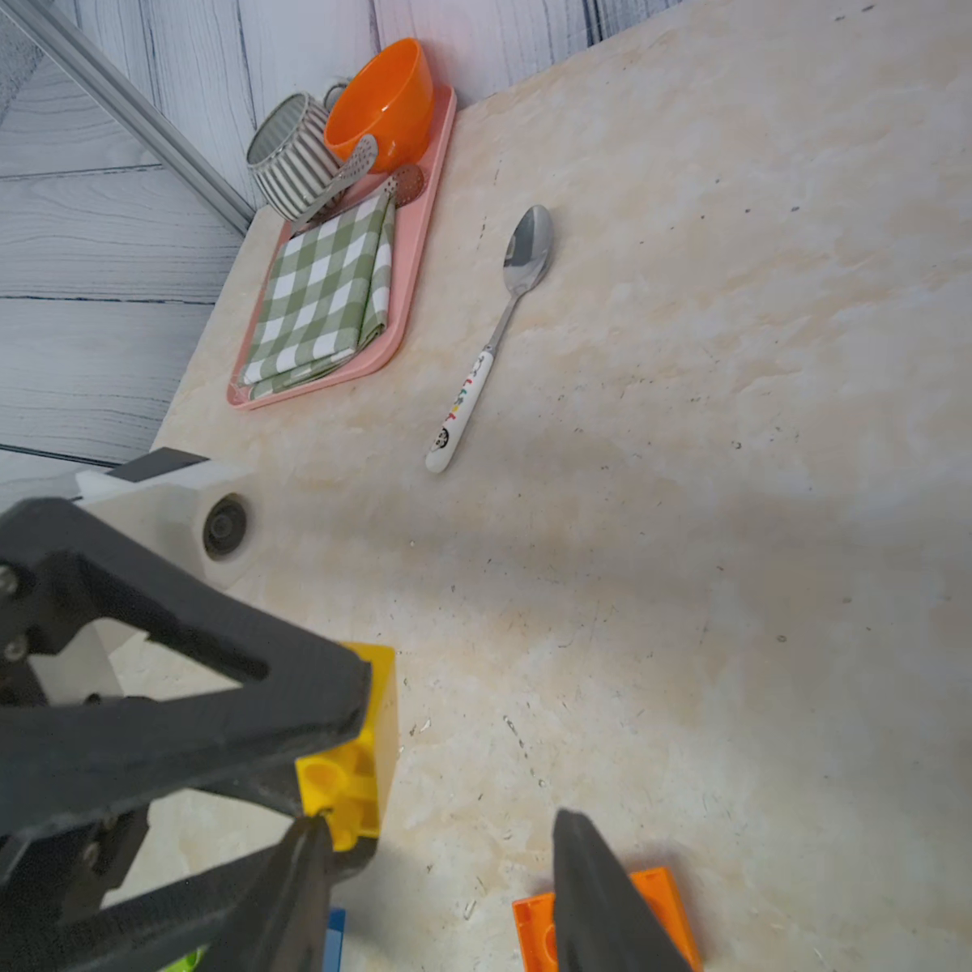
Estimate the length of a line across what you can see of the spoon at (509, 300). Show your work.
True span ~ 17.1 cm
Edges: (446, 468), (545, 208)
Span in pixels = sqrt((545 - 446)**2 + (468 - 208)**2) = 278 px
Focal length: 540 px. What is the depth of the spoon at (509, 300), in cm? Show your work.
Depth = focal length * true span / span in pixels = 540 * 17.1 / 278 = 33.2 cm
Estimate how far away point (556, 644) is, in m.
0.261
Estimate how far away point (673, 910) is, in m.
0.190
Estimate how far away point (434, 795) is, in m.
0.268
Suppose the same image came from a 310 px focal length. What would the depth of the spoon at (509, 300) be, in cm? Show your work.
Depth = focal length * true span / span in pixels = 310 * 17.1 / 278 = 19.1 cm
